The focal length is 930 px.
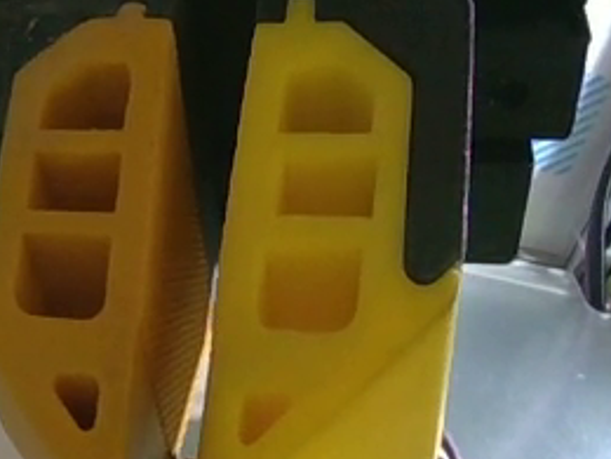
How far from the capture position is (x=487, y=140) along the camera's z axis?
0.156 metres

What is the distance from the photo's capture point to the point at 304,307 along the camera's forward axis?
0.105m

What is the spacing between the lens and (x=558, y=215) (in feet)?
2.665

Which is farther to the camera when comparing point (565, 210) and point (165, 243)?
point (565, 210)

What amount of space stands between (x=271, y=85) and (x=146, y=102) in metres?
0.015

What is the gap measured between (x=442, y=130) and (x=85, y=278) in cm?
4.4

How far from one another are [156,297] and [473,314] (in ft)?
2.114

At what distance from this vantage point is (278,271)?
0.102 meters

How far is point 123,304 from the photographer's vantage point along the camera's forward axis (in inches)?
3.90

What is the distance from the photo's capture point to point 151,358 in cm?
10.3

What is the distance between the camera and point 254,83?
0.109m

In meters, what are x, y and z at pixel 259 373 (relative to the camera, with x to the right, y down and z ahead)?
(-0.005, 0.015, 0.095)

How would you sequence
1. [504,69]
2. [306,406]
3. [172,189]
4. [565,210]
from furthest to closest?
[565,210], [504,69], [172,189], [306,406]

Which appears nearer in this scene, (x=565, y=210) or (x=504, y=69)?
(x=504, y=69)

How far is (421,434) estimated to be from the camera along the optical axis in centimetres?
10.6

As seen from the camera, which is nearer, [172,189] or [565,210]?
[172,189]

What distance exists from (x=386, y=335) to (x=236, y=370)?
1.6 centimetres

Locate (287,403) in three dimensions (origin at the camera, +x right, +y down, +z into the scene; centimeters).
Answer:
(-0.2, 1.8, 9.4)

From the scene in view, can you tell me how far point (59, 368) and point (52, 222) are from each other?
0.018 m

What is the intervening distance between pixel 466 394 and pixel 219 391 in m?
0.569

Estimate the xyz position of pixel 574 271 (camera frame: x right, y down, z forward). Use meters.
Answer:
(0.225, 0.036, 0.824)

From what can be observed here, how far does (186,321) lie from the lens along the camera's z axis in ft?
0.408

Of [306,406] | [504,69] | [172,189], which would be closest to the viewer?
[306,406]
